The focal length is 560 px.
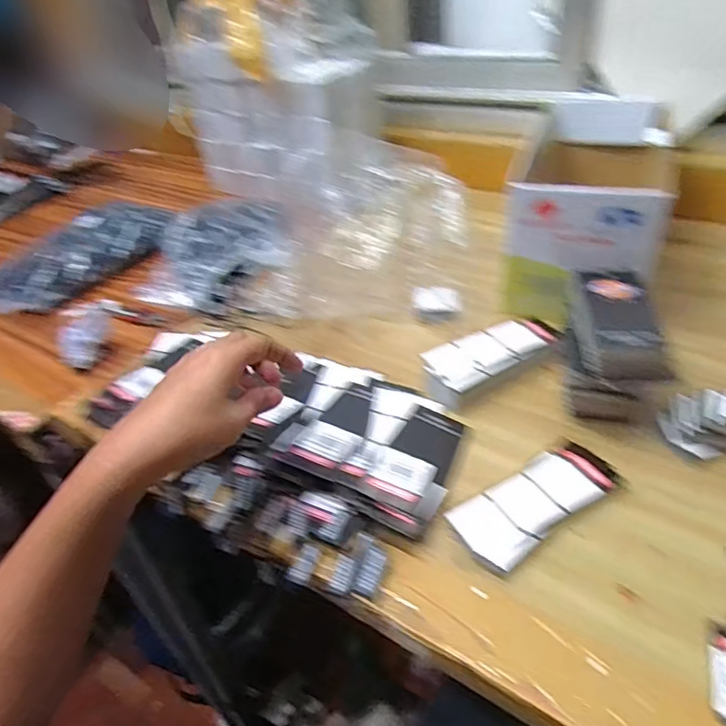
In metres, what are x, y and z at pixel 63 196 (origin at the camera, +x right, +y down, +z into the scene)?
(-0.593, -0.330, 1.102)

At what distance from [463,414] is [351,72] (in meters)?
0.523

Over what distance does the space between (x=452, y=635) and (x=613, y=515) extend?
0.439ft

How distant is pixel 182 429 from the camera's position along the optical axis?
0.965ft

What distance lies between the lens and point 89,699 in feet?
3.520

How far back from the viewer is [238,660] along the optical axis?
34.48 inches

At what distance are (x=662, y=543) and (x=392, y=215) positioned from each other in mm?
456

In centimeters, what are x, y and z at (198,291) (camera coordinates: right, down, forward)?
(-18.7, -8.2, 63.4)

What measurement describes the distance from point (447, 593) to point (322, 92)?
2.061 feet

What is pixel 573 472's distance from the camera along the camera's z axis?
38.6 cm

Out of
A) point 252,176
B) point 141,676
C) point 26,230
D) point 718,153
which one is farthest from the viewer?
point 141,676

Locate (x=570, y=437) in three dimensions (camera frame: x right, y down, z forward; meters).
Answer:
(0.156, 0.056, 0.418)

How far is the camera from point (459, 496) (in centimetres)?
37.9

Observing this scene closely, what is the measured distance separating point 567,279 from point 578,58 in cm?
41.9

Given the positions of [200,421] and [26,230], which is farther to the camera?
[26,230]

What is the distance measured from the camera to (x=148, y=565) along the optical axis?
27.78 inches

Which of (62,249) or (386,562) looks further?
(62,249)

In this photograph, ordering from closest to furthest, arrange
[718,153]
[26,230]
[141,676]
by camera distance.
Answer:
[718,153] < [26,230] < [141,676]

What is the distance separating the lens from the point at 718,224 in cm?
62.1

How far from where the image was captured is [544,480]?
0.382 metres

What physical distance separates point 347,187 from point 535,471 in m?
0.465

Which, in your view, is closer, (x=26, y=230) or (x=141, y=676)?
(x=26, y=230)

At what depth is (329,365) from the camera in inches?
20.19
